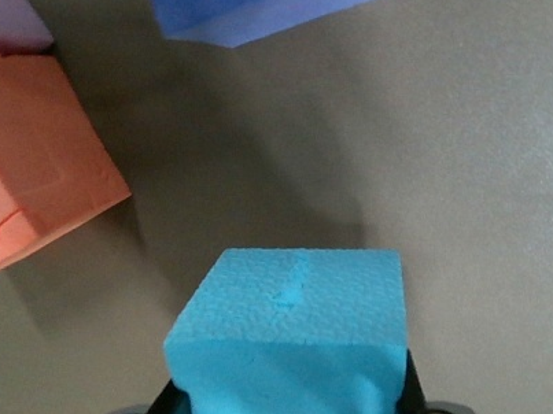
The scene depth at the surface at (x=424, y=122) is 185 mm.
A straight line from the surface at (x=549, y=258) to the surface at (x=44, y=114) would be 187 mm long.
A string stretched from the surface at (x=17, y=41) to the surface at (x=150, y=295) would measure 107 mm.
In this photo, of the surface at (x=150, y=295) and the surface at (x=364, y=84), the more distant one is the surface at (x=150, y=295).
The Euclidean distance from the surface at (x=364, y=84) to the surface at (x=110, y=235) measures 118 mm.
